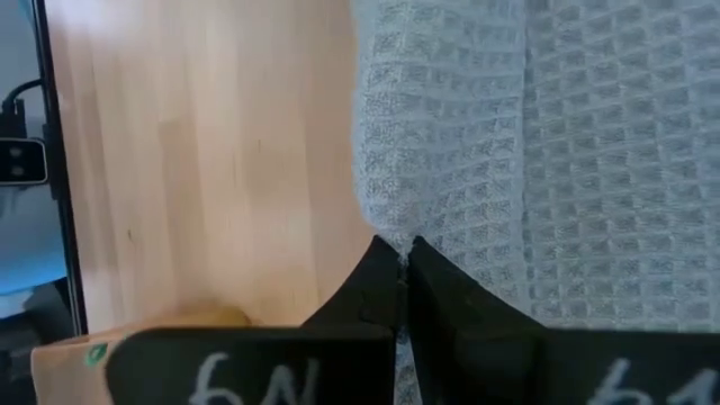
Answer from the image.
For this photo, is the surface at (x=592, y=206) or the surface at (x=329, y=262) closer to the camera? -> the surface at (x=592, y=206)
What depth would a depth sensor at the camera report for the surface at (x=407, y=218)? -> 0.102 m
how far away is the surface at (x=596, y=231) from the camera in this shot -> 0.113 m
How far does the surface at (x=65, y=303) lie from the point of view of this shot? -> 0.383 m
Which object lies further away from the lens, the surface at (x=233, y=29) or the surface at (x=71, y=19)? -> the surface at (x=71, y=19)
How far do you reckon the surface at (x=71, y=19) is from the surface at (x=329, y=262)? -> 0.340 m
